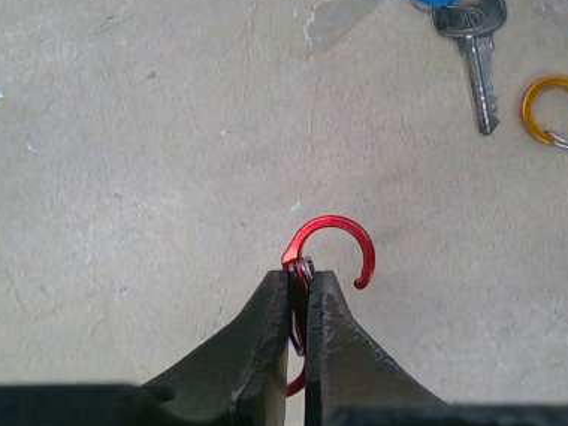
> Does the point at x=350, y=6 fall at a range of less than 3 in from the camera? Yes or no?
no
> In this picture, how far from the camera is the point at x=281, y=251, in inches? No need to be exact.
8 in or so.
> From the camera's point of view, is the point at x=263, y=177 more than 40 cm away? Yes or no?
no
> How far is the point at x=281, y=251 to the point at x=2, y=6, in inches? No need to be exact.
Close to 5 in.
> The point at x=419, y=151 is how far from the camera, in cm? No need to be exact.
Somewhere near 19 cm.
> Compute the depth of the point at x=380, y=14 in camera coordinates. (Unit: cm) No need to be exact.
Around 18 cm.
